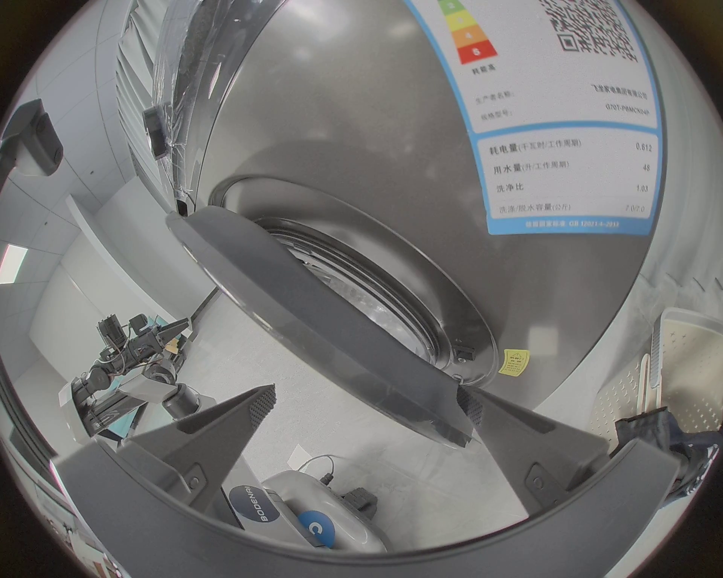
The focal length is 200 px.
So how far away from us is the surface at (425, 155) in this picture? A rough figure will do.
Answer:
55mm
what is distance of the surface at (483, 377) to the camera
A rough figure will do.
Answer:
175mm
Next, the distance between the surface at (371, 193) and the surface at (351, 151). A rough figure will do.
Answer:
19mm
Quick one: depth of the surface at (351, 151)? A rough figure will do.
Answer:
67mm
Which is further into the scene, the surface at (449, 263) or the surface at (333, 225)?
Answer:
The surface at (333, 225)
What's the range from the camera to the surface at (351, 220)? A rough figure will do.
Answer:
105mm
